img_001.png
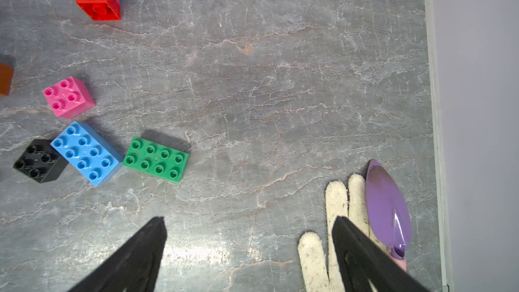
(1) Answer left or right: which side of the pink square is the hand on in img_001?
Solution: right
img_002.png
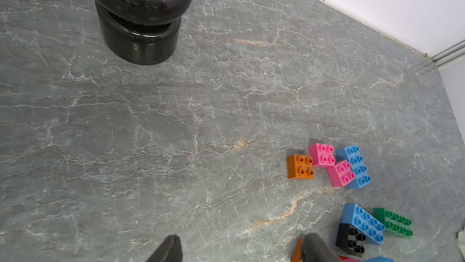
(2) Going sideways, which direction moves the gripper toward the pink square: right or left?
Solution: right
